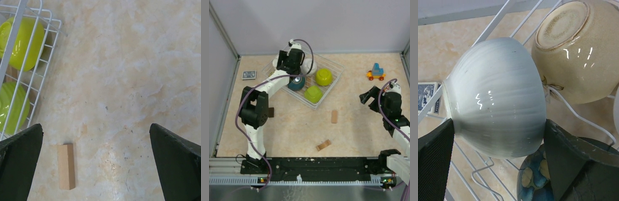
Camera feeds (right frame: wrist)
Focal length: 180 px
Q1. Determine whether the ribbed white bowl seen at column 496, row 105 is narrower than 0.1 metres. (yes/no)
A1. yes

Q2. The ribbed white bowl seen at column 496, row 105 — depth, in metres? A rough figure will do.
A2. Close to 0.13 metres.

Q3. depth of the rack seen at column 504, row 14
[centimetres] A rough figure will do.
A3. The camera is 21 centimetres from the rack seen at column 504, row 14.

